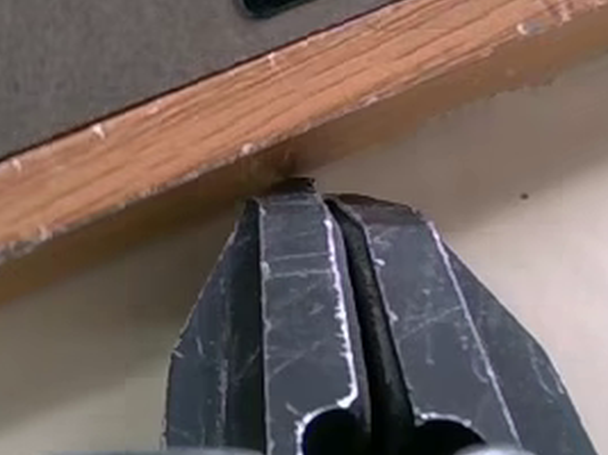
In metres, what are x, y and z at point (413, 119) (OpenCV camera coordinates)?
(0.013, -0.013, 0.110)

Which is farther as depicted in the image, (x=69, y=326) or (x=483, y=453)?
(x=69, y=326)

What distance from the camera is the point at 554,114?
0.12 metres

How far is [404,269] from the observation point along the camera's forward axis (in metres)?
0.08

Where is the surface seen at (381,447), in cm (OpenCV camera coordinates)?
(0.6, 1.6, 6.8)

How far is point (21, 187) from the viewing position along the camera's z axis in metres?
0.09

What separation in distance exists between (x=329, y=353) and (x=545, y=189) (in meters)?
0.06

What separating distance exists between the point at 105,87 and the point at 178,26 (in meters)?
0.01

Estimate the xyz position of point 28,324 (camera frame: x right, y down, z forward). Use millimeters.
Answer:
(-34, 12, 111)

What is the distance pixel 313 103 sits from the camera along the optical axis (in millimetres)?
97

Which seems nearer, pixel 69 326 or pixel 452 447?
pixel 452 447

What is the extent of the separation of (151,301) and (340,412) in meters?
0.05

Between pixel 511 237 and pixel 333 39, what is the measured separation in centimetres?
3.6

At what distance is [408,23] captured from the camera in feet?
0.33

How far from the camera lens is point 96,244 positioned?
0.10 metres

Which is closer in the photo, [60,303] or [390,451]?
[390,451]

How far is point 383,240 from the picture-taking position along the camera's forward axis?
82 mm

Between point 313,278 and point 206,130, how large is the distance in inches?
1.10

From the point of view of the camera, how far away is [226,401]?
6.7cm

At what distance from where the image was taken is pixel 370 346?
0.237 feet
